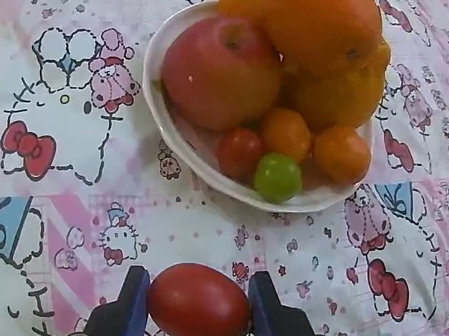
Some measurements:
(1) What does the green fruit at pixel (277, 177) measure across in mm?
Solution: approx. 32 millimetres
(2) How far off is the red oval tomato at pixel (199, 306) from the white plate at pixel (157, 116) in mm?
Solution: approx. 141 millimetres
(3) camera to the red apple at pixel (221, 75) distance pls
Give it in mm.
Solution: approx. 195 millimetres
(4) Work out which of the red oval tomato at pixel (199, 306) and the green fruit at pixel (277, 177) is closer to the camera.
Solution: the red oval tomato
